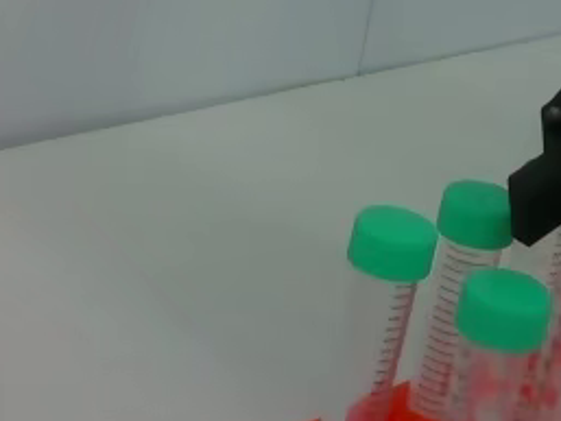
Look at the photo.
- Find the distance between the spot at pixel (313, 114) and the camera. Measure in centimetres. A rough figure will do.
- 71 centimetres
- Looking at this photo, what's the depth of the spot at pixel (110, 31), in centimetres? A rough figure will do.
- 63 centimetres
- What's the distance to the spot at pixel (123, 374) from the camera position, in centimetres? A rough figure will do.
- 46 centimetres
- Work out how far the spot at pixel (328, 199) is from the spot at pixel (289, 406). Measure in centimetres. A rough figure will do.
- 17 centimetres
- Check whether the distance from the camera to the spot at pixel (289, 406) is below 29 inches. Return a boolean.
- true
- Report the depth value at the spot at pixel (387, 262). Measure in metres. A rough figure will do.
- 0.31 metres
